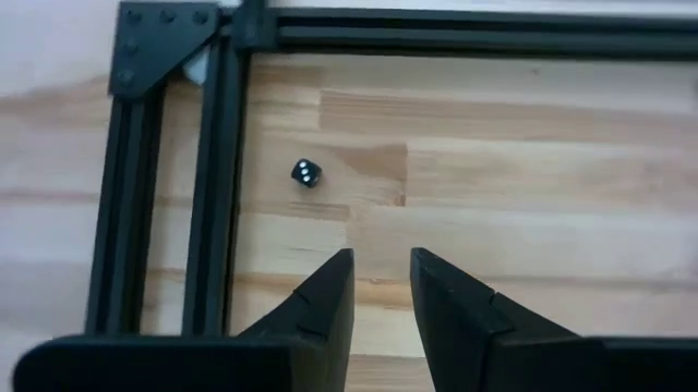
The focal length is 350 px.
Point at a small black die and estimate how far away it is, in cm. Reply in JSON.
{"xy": [307, 172], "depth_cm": 20.5}
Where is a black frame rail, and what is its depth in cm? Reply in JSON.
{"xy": [166, 31], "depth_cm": 20.8}
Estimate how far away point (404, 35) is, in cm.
20.7
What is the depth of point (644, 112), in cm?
21.5
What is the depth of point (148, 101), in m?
0.212
